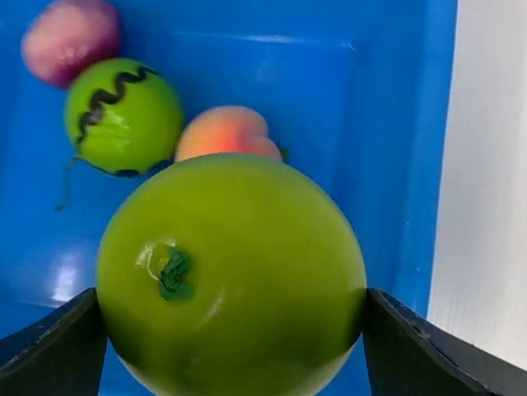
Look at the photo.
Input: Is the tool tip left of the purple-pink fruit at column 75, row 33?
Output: No
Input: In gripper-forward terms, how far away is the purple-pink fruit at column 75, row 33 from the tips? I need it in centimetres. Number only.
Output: 24
